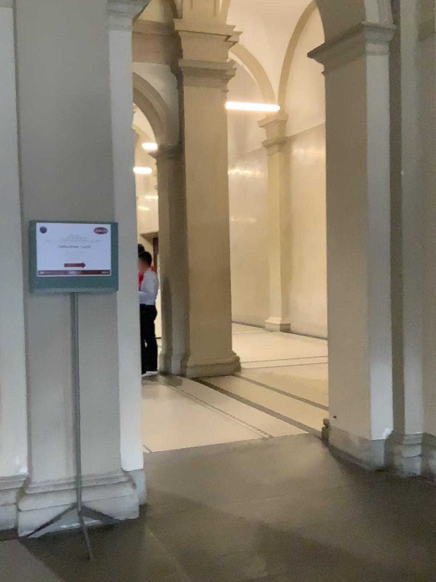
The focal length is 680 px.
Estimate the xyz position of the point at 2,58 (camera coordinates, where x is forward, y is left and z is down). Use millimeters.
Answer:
(4071, 1297, -1405)

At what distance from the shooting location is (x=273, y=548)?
3.65m

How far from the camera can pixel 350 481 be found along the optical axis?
15.4 ft

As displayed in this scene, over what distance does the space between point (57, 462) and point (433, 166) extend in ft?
10.5

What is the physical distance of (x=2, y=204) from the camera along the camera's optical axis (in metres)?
4.13

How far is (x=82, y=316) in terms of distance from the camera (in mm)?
4093

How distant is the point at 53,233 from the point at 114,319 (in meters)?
0.70

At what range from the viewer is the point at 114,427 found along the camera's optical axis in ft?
13.9

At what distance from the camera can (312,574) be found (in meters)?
3.36

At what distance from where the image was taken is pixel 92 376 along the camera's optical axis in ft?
13.6

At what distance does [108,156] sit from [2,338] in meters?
1.29

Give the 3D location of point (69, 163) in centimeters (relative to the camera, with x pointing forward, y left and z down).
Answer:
(403, 88, -76)

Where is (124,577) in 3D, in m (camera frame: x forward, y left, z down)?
(3.34, 0.46, 1.40)

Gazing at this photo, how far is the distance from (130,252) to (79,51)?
1.23 m

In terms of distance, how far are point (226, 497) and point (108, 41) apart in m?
2.96

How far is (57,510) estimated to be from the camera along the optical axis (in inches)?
157

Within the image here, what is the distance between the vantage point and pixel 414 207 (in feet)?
16.1
